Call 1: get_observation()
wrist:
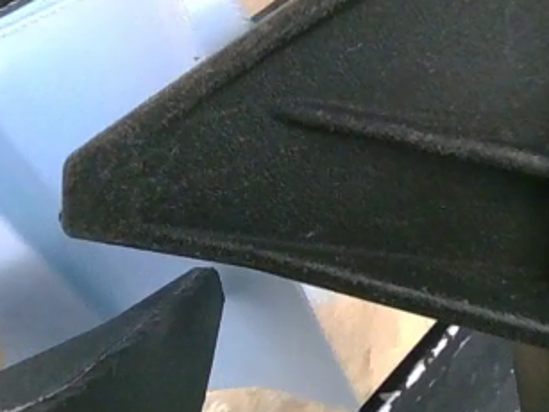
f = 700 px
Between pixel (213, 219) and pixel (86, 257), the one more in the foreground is pixel (213, 219).
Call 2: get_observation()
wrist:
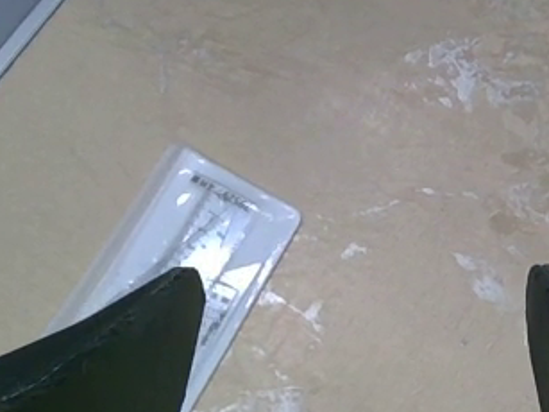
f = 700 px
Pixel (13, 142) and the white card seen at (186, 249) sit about 11 cm from each other.
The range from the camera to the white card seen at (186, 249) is 37 cm.
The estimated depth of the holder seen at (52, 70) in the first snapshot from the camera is 16 cm.
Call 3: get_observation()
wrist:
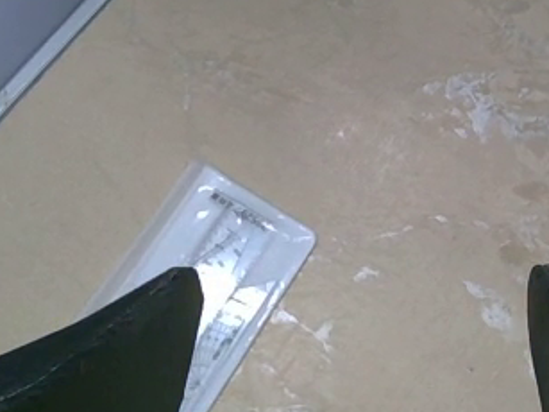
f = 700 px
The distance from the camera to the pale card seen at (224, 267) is 38 cm.
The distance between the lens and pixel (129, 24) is 43 cm.
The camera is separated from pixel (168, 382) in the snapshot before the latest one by 13 cm.
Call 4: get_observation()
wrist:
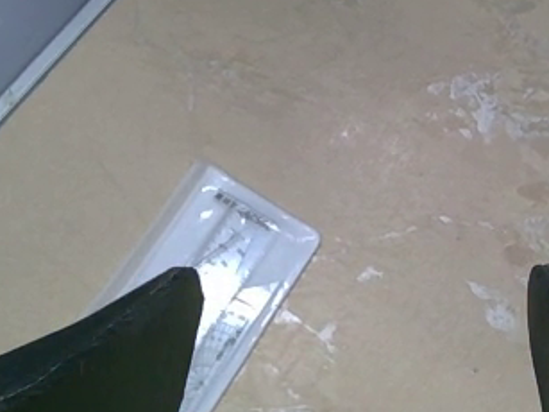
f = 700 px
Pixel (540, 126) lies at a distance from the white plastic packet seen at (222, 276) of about 20 cm.
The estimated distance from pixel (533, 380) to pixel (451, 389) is 4 cm.
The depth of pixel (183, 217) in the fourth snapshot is 39 cm.
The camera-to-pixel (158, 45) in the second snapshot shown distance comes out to 41 cm.
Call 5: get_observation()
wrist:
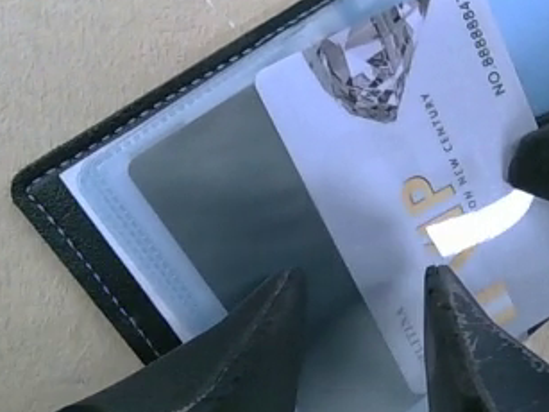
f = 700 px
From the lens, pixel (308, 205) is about 15 cm away.
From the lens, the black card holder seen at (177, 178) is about 15 cm away.
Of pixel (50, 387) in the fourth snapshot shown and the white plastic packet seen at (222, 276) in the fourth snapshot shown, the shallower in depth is pixel (50, 387) in the fourth snapshot shown.
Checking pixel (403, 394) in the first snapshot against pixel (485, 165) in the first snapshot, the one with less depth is pixel (485, 165) in the first snapshot.
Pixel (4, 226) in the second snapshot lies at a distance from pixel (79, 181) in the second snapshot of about 4 cm.
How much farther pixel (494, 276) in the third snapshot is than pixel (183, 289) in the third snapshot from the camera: 23 cm.
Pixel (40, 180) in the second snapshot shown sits 39 cm from the camera.
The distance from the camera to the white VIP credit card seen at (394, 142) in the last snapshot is 15 cm.
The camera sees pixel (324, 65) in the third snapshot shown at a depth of 41 cm.
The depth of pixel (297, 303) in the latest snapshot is 14 cm.
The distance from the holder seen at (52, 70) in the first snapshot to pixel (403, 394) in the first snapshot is 16 cm.
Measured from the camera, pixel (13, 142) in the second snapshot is 40 cm away.
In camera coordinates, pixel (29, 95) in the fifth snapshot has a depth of 15 cm.
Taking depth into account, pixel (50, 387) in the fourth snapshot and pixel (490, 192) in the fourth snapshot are 32 cm apart.
